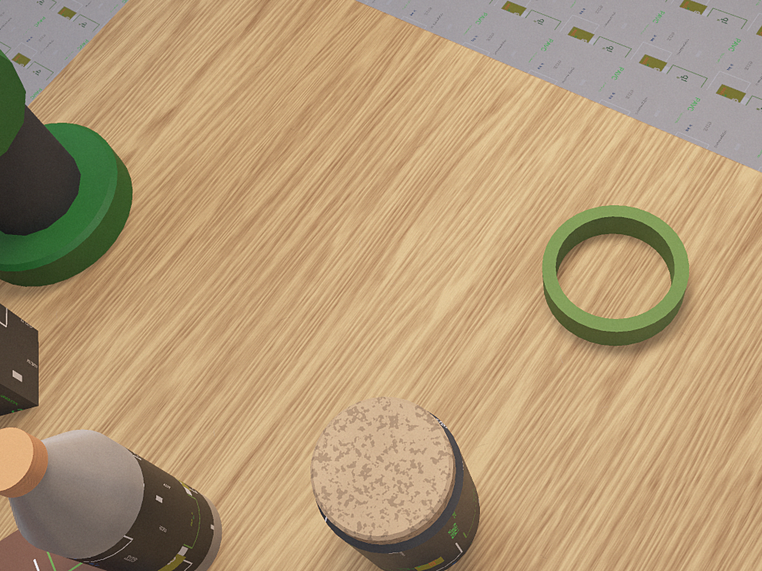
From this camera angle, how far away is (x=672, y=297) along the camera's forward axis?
1.827ft

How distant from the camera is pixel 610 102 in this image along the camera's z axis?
5.253 ft

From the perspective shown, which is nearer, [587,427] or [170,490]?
[170,490]

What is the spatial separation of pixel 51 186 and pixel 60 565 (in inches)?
10.78

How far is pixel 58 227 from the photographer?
66.7 centimetres

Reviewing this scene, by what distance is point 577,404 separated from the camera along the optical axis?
0.563m

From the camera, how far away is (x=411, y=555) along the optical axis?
46.1 centimetres

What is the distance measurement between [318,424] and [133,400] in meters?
0.141

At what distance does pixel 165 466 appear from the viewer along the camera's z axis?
23.63 inches

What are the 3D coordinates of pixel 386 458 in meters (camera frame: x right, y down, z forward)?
(0.003, 0.090, 0.451)

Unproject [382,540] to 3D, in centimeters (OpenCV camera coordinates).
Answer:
(0.1, 12.8, 43.6)

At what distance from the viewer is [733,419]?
1.770ft

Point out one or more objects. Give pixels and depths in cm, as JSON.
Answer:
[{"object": "jar", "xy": [395, 485], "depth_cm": 44.4}]

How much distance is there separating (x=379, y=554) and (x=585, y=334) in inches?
8.28

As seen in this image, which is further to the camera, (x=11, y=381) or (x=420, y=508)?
(x=11, y=381)

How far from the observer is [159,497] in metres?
0.486

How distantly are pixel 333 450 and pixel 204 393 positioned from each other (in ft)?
0.622

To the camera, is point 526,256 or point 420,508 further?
point 526,256
